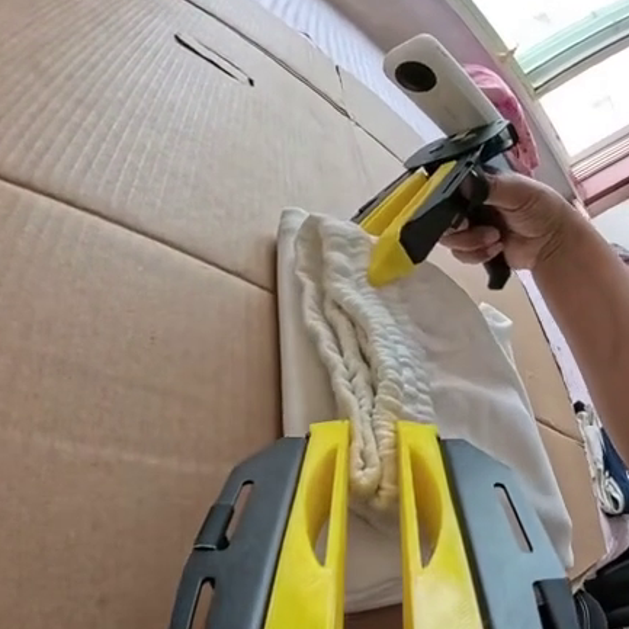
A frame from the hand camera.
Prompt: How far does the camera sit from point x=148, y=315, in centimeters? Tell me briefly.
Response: The distance from the camera to point x=148, y=315 is 26.4 centimeters.

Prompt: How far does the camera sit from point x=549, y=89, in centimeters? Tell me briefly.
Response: The distance from the camera to point x=549, y=89 is 286.5 centimeters.

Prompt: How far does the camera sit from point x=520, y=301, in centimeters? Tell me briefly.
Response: The distance from the camera to point x=520, y=301 is 116.6 centimeters.

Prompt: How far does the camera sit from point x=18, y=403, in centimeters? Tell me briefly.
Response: The distance from the camera to point x=18, y=403 is 17.8 centimeters.

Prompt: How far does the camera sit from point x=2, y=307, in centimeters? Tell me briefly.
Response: The distance from the camera to point x=2, y=307 is 19.8 centimeters.

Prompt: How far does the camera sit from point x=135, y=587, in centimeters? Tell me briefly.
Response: The distance from the camera to point x=135, y=587 is 16.2 centimeters.

